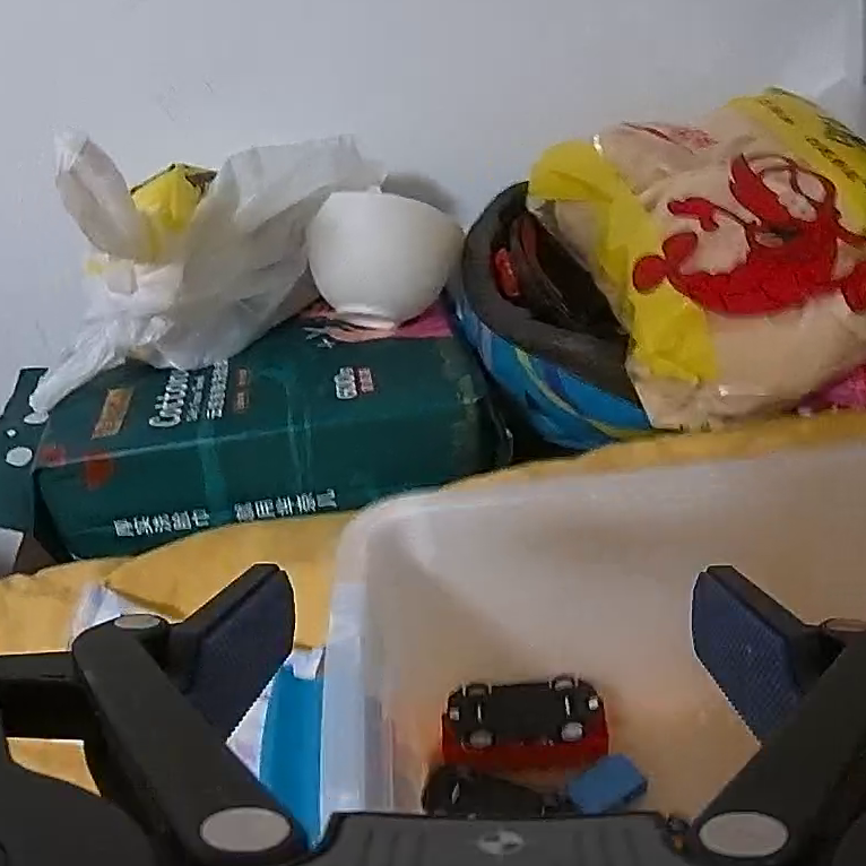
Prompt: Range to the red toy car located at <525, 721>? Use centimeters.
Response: 33.6 cm.

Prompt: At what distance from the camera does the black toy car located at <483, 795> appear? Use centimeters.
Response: 32.3 cm.

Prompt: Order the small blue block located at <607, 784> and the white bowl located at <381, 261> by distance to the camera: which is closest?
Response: The small blue block.

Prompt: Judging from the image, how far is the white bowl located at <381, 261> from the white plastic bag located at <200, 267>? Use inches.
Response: 4.2 in.

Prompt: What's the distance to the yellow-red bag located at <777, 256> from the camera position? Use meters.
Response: 0.392 m.

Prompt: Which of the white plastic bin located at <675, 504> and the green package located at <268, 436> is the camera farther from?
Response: The green package.

